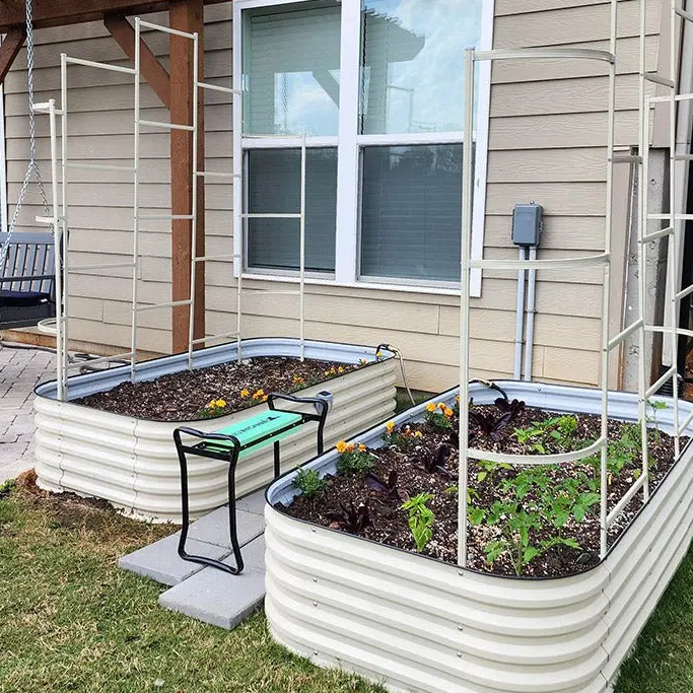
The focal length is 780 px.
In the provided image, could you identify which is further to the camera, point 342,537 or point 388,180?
point 388,180

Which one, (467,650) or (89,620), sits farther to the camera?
(89,620)

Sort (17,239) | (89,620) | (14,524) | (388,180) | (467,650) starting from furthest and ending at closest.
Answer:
(17,239) > (388,180) > (14,524) > (89,620) > (467,650)

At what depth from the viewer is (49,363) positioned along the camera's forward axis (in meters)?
6.31

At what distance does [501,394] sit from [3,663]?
2607 mm

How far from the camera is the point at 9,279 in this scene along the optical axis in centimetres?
492

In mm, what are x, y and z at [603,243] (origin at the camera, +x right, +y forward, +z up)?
(1398, 4203, 563)

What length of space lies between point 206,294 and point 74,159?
1804 millimetres

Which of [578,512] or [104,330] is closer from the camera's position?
[578,512]

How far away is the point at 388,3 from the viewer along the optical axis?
15.7 ft

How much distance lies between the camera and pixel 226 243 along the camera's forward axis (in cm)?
563

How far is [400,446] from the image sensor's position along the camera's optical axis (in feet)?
11.1

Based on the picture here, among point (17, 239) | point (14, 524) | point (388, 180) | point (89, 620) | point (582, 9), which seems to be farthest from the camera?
point (17, 239)

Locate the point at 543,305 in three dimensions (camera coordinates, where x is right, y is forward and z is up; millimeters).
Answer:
(1135, 4468, 234)

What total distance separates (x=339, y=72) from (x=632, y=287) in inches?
90.7

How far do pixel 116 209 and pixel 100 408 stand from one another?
2885 mm

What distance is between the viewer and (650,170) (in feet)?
13.6

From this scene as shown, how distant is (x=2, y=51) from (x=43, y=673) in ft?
18.1

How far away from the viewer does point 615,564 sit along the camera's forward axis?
217cm

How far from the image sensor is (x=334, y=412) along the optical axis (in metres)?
4.07

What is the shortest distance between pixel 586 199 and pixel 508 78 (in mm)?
828

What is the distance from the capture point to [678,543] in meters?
2.81

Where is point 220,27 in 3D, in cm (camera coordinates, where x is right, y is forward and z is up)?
(-87, 541, 221)
